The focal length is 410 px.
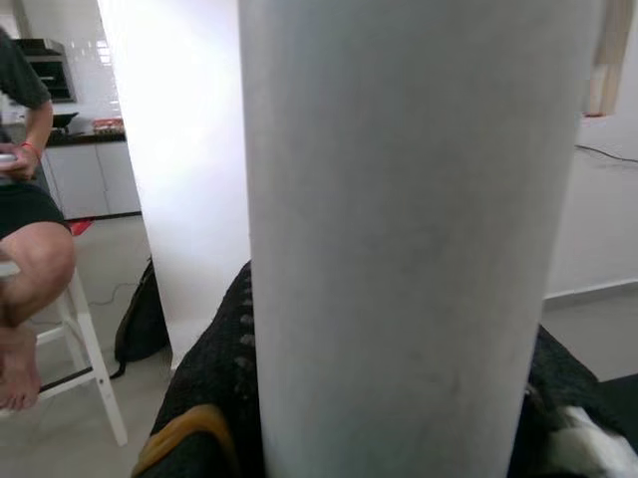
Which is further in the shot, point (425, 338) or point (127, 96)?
point (127, 96)

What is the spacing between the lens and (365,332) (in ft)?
0.182

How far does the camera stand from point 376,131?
48 mm

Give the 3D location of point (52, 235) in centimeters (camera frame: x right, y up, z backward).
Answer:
(-66.0, 0.2, -97.7)

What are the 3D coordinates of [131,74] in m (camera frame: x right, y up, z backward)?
(-0.430, 0.367, -0.901)

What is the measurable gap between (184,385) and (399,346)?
0.109 feet

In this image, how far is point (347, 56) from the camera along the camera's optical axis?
46 mm

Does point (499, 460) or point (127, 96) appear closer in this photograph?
point (499, 460)

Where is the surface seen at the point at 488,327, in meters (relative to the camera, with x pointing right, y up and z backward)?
(0.023, -0.013, -0.056)

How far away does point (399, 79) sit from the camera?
0.046m

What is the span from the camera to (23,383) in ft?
3.574

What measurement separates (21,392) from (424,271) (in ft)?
4.551

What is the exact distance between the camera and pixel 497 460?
6.2 cm

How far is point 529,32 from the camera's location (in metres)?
0.045

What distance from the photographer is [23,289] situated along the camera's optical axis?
97.5 centimetres

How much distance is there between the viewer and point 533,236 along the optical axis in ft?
0.177

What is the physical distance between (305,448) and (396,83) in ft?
0.164

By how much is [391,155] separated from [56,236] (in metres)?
1.142

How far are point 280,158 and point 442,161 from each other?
0.82 inches

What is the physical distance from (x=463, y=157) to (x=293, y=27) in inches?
1.01

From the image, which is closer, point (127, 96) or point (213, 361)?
point (213, 361)
